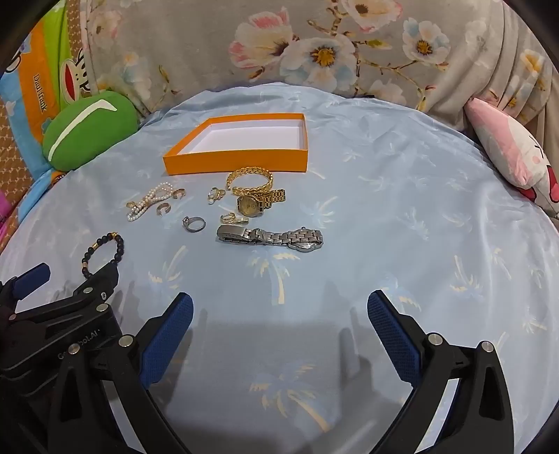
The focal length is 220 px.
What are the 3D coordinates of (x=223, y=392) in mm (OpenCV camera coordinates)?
(-34, 94, 100)

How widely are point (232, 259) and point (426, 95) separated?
0.724 m

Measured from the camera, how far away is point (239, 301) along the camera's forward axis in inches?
5.76

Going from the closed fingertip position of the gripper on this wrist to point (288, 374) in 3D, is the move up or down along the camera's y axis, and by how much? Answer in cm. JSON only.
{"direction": "down", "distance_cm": 4.6}

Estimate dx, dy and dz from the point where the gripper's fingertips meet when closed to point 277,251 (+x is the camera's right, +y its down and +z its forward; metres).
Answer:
(-0.004, -0.023, 0.050)

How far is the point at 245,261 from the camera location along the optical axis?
172 mm

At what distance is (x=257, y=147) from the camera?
13.31 inches

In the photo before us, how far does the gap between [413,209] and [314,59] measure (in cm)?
50.7

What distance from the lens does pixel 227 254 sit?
178 mm

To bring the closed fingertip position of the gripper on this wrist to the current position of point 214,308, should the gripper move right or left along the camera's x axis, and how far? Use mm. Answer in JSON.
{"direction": "left", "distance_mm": 48}

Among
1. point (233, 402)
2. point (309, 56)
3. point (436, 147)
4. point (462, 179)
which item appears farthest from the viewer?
point (309, 56)

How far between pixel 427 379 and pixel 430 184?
0.306m

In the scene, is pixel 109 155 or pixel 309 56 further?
pixel 309 56

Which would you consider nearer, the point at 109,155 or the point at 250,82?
the point at 109,155

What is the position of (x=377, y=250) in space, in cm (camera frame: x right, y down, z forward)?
(8.5, 1.4, 17.6)

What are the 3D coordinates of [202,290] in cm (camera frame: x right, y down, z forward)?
(-6.0, 4.2, 15.3)

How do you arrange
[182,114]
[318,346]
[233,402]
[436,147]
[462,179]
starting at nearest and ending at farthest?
[233,402] → [318,346] → [462,179] → [436,147] → [182,114]

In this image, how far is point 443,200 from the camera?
0.235 metres

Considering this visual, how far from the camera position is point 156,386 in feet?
0.319

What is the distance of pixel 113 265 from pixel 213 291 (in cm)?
8.3

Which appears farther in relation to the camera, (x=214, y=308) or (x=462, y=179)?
(x=462, y=179)

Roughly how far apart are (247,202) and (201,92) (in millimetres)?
546

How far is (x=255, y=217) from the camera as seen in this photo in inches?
8.34

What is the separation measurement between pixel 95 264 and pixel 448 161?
60.9 cm

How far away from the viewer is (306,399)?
3.85 inches

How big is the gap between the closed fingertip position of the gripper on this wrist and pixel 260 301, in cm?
2.5

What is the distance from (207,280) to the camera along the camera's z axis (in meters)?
0.159
